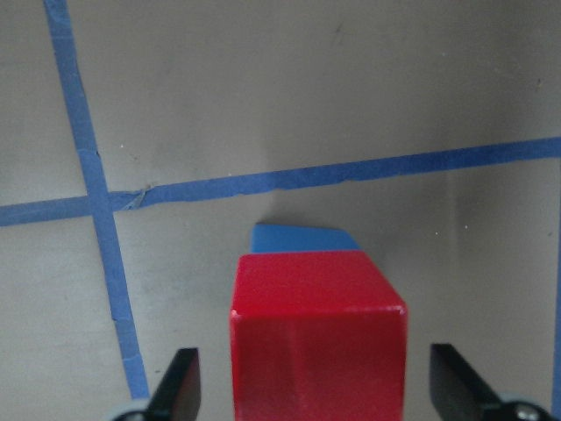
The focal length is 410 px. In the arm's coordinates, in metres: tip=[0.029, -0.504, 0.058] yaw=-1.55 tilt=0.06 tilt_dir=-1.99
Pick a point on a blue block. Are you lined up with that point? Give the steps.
Blue block: pixel (269, 239)
Spot straight below the gripper: (299, 304)
Error right in the picture ≈ -0.015 m
Error up in the picture ≈ 0.041 m
Picture right, in the arm's axes = (cos(yaw), sin(yaw)) = (cos(-1.55), sin(-1.55)) = (0.021, -1.000)
Picture up, in the arm's axes = (-sin(yaw), cos(yaw)) = (1.000, 0.021)
Move = error right * picture right + error up * picture up = -0.015 * (0.021, -1.000) + 0.041 * (1.000, 0.021) = (0.041, 0.016) m
Goal = tip + move = (0.029, -0.504) + (0.041, 0.016) = (0.070, -0.488) m
Distance to move = sqrt(0.041^2 + 0.016^2) = 0.044 m
Lined up (within 0.02 m)? 0.044 >= 0.02, so no
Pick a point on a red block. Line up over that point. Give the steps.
Red block: pixel (318, 320)
Spot straight below the gripper: (299, 304)
Error right in the picture ≈ -0.003 m
Error up in the picture ≈ 0.034 m, after correcting for the viewing angle (in raw pixels, the point is below the landing spot)
Picture right, in the arm's axes = (cos(yaw), sin(yaw)) = (cos(-1.55), sin(-1.55)) = (0.021, -1.000)
Picture up, in the arm's axes = (-sin(yaw), cos(yaw)) = (1.000, 0.021)
Move = error right * picture right + error up * picture up = -0.003 * (0.021, -1.000) + 0.034 * (1.000, 0.021) = (0.034, 0.004) m
Goal = tip + move = (0.029, -0.504) + (0.034, 0.004) = (0.063, -0.500) m
Distance to move = sqrt(0.034^2 + 0.004^2) = 0.034 m
Lined up already (within 0.02 m)? 0.034 >= 0.02, so no
